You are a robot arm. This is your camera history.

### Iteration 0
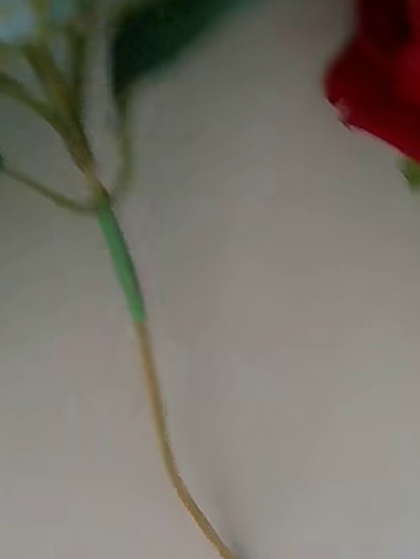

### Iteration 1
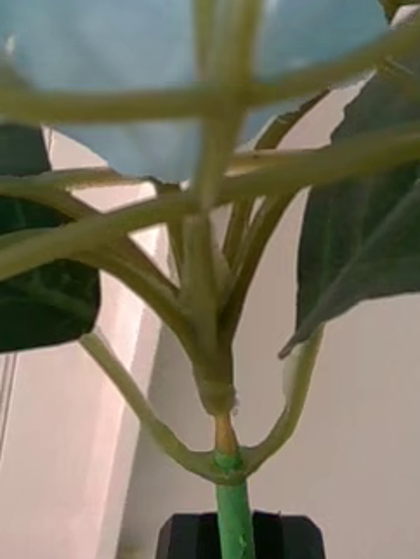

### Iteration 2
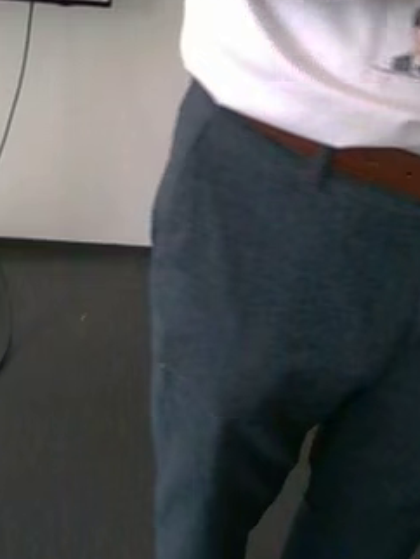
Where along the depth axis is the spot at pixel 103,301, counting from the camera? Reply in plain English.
The spot at pixel 103,301 sits 183.7 centimeters from the camera.
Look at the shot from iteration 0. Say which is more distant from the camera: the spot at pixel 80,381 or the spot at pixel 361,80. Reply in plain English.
Out of the spot at pixel 80,381 and the spot at pixel 361,80, the one further from the camera is the spot at pixel 80,381.
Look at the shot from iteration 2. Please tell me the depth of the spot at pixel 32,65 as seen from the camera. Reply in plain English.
The spot at pixel 32,65 sits 168.8 centimeters from the camera.
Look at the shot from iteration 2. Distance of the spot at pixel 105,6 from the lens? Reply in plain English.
The camera is separated from the spot at pixel 105,6 by 147.8 centimeters.
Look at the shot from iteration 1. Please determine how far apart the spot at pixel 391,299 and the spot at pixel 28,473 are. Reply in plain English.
Taking depth into account, the spot at pixel 391,299 and the spot at pixel 28,473 are 23.3 centimeters apart.
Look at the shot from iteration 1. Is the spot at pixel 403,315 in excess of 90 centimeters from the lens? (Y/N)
N
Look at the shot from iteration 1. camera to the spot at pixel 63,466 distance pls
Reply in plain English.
From where the picture was taken, the spot at pixel 63,466 is about 40.2 centimeters away.
